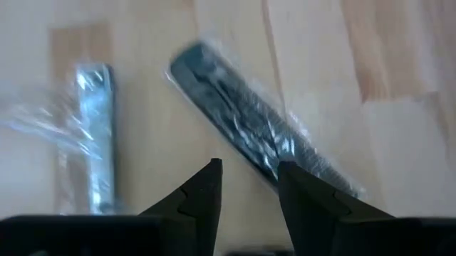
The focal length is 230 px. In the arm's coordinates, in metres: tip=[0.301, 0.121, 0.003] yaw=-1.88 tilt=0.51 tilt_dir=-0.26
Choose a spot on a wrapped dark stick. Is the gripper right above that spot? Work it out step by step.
Wrapped dark stick: at (260, 143)
Spot straight below the gripper: (248, 167)
Gap right in the picture ≈ 0.007 m
Gap up in the picture ≈ 0.014 m
Picture right, in the arm's axes = (cos(yaw), sin(yaw)) = (cos(-1.88), sin(-1.88)) = (-0.304, -0.953)
Picture up, in the arm's axes = (-sin(yaw), cos(yaw)) = (0.953, -0.304)
Move = gap right × picture right + gap up × picture up = 0.007 × (-0.304, -0.953) + 0.014 × (0.953, -0.304) = (0.011, -0.011) m
New position = tip + move = (0.301, 0.121) + (0.011, -0.011) = (0.312, 0.110) m
Length of the move = √(0.011² + (-0.011)²) = 0.016 m
Lined up (within 0.02 m)? 0.016 < 0.02, so yes
